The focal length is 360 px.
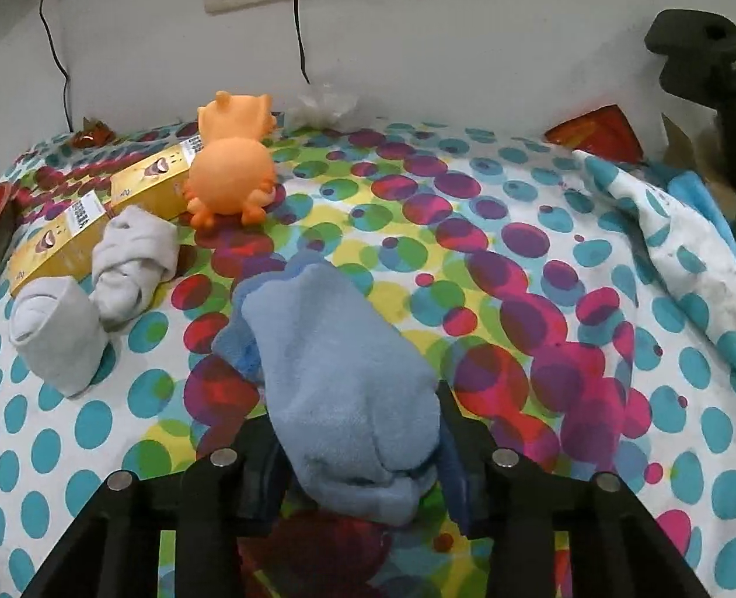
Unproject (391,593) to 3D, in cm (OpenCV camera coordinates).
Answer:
(0.8, 9.1, 8.4)

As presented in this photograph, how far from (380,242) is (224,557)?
15.8cm

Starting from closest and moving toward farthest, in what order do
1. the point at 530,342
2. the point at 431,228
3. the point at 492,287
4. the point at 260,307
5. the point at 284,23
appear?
the point at 260,307
the point at 530,342
the point at 492,287
the point at 431,228
the point at 284,23

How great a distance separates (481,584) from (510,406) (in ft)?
0.219

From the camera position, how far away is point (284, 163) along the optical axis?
242 millimetres

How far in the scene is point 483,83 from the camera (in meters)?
0.243

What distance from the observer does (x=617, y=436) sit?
0.096 m

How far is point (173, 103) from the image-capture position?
30.6 cm

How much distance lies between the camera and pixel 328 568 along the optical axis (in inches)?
3.52

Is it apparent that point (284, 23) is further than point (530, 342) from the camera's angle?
Yes

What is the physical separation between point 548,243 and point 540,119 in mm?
149

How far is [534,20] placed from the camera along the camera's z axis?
0.189 metres

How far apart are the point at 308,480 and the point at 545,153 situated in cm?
27.9

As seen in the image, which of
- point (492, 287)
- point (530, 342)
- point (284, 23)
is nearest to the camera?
point (530, 342)

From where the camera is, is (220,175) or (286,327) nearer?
(286,327)

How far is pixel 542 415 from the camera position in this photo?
12.0 centimetres

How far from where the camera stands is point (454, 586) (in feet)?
0.275

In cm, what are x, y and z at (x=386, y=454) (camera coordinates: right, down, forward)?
(0.5, 3.9, 8.5)

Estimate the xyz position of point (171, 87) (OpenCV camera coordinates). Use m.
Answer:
(-0.208, -0.224, 0.290)

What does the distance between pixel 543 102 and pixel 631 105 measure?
0.279 feet

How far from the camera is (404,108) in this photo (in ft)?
0.905

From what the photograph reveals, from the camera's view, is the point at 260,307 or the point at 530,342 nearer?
the point at 260,307

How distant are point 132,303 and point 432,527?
6.35 inches
